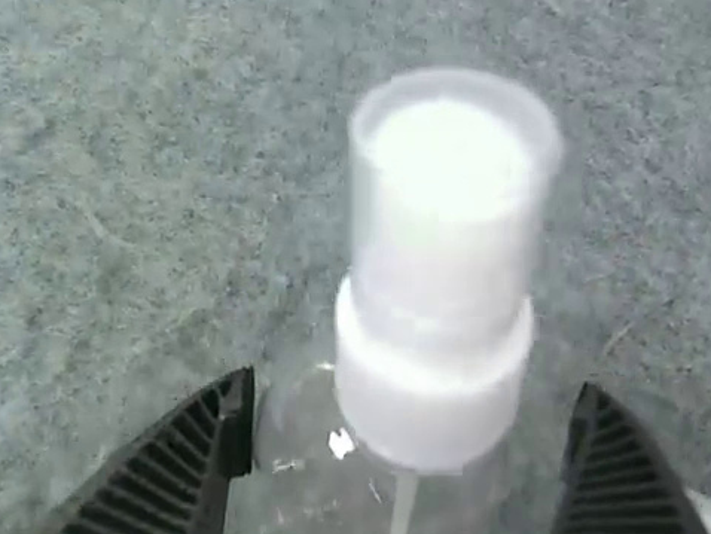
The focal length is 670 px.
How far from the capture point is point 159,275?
23.0cm

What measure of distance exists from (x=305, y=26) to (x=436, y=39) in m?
0.057

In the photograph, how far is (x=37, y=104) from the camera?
255mm

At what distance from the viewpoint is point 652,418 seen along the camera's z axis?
0.225 m

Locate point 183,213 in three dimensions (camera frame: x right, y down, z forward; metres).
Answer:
(-0.062, -0.019, 0.242)

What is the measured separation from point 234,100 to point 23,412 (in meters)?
0.139

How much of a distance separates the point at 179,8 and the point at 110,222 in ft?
0.349

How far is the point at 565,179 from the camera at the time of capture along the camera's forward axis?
26.8 centimetres

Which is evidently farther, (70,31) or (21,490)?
(70,31)

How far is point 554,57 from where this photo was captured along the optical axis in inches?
11.59

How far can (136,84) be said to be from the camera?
264 mm

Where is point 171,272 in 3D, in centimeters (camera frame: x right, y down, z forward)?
(-6.4, 0.2, 23.2)

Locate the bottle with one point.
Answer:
(307, 478)

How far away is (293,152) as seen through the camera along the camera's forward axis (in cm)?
26.0

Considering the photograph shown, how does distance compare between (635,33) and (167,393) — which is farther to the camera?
(635,33)

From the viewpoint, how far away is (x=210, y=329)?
22.5 cm

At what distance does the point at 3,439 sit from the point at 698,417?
22.1 cm
